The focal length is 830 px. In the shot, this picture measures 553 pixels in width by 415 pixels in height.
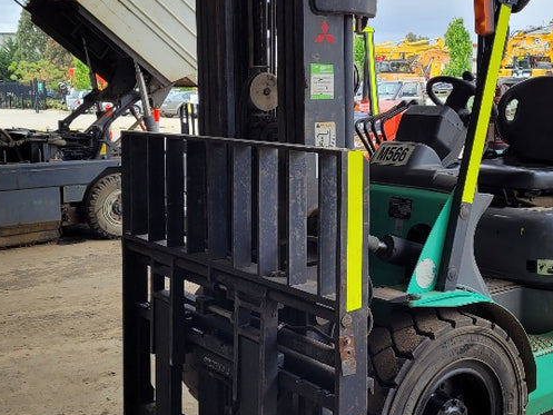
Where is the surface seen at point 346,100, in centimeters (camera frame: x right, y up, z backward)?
(28, 42, -324)

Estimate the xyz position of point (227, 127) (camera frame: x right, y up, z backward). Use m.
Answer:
(-0.21, 0.35, -3.62)

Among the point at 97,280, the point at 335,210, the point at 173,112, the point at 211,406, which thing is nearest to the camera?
the point at 335,210

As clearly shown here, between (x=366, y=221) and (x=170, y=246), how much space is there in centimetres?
104

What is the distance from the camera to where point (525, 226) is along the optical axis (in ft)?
12.0

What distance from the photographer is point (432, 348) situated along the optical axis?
290cm

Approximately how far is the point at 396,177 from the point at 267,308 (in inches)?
52.4

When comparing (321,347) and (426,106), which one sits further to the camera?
(426,106)

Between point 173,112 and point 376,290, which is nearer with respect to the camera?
point 376,290

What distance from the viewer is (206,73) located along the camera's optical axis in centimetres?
367

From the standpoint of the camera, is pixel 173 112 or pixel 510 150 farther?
pixel 173 112

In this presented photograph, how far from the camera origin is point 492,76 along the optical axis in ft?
10.0

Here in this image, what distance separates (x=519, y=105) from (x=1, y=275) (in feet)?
17.2

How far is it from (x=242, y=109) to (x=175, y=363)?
1094mm

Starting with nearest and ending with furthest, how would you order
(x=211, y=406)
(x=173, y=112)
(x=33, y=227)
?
1. (x=211, y=406)
2. (x=33, y=227)
3. (x=173, y=112)

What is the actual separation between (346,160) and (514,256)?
156 centimetres

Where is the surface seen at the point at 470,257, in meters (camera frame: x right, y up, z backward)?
(0.75, -0.20, -3.19)

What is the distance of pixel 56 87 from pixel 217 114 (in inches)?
2009

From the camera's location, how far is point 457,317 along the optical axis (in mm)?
3033

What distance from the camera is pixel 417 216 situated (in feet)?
12.2

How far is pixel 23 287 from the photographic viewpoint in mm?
7217

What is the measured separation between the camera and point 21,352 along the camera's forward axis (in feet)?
18.0

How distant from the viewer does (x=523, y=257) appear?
3685 millimetres
